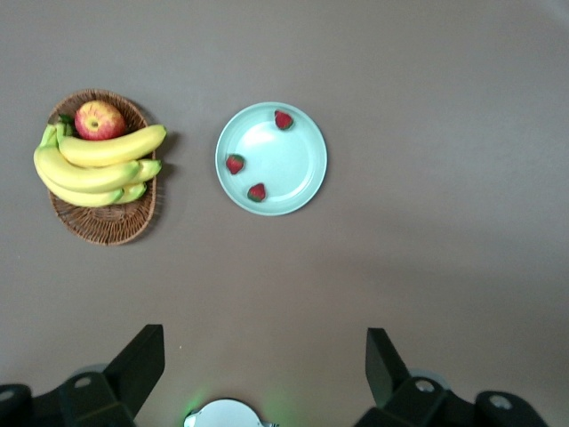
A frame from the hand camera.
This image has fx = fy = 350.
Q: what is distance of the surface at [460, 129] to the camera
A) 615 millimetres B) 388 millimetres C) 976 millimetres
A: A)
Q: what is distance of the surface at [64, 412] to the camera
A) 61 millimetres B) 93 millimetres
A: B)
Q: what is distance of the surface at [428, 276] to the camera
A) 984 millimetres B) 668 millimetres
A: B)
Q: what is distance of the surface at [433, 287] to the camera
A) 1352 millimetres B) 672 millimetres
A: B)
Q: what is distance of the surface at [116, 274] to the camera
A) 490 millimetres B) 972 millimetres C) 690 millimetres
A: C)
